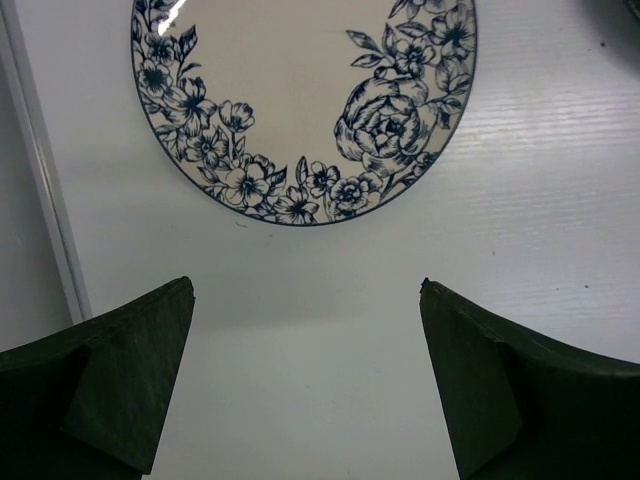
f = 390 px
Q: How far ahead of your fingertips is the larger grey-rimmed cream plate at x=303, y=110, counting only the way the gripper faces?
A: 15.9 centimetres
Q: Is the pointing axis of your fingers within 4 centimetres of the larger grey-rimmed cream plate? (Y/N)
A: Y
